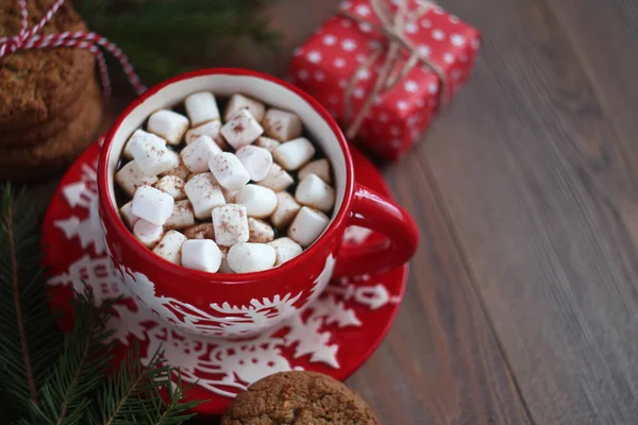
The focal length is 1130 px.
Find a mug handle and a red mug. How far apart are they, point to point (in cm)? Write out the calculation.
Mug handle: pixel (384, 224), depth ≈ 45.2 cm
Red mug: pixel (251, 288), depth ≈ 42.2 cm
Gap in the image plane ≈ 5.6 cm
Depth gap = 45.2 − 42.2 = 3.0 cm
Distance = √(gap in the image plane² + depth gap²) = √(5.6² + 3.0²) = 6.4 cm
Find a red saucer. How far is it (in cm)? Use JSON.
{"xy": [202, 357], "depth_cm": 46.3}
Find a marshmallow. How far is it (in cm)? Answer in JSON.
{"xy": [152, 155], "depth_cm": 43.9}
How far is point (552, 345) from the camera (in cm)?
49.9
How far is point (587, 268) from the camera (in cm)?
52.1
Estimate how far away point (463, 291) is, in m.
0.51
